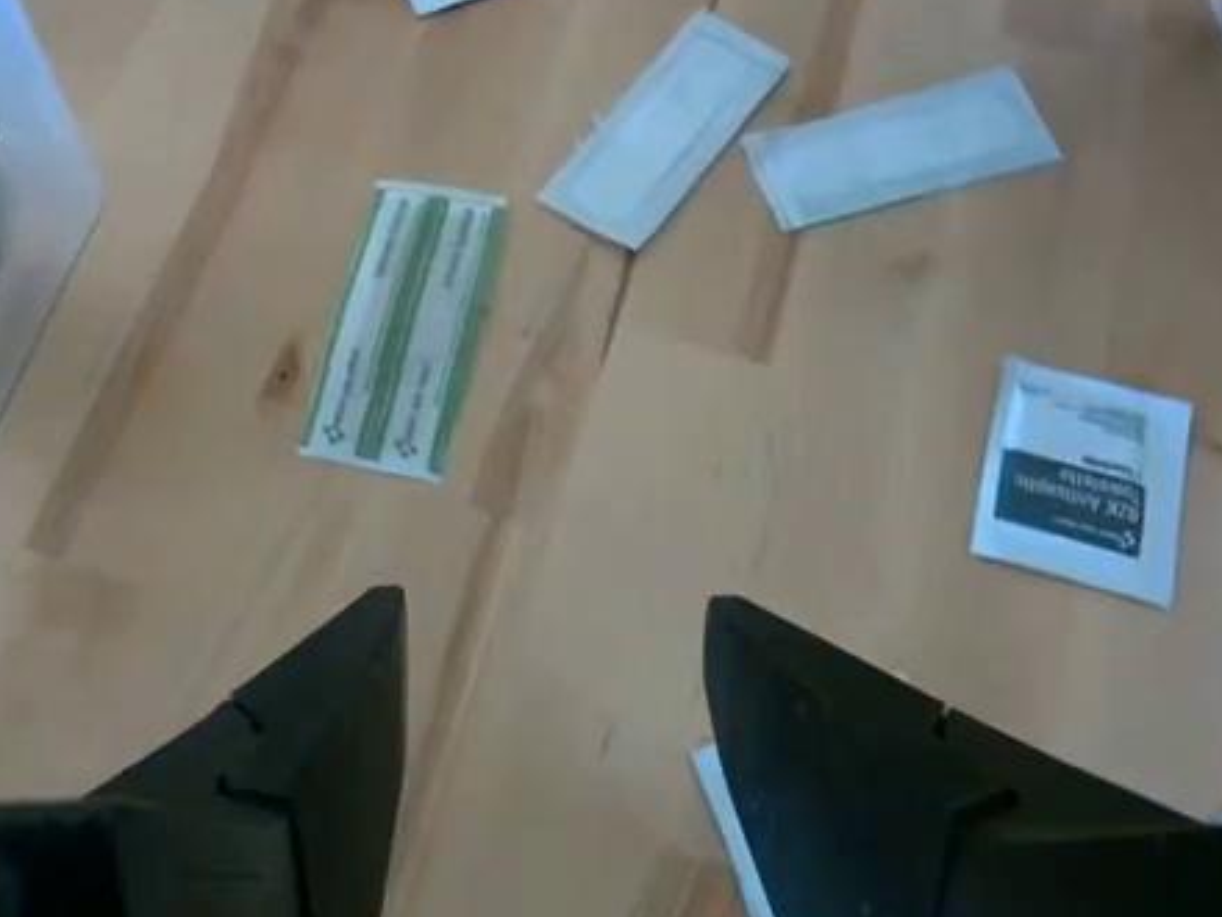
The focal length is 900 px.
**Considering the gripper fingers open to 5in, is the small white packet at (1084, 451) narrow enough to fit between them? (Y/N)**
Y.

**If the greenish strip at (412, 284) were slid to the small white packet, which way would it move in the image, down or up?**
Down.

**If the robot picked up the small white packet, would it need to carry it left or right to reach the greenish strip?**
Left.

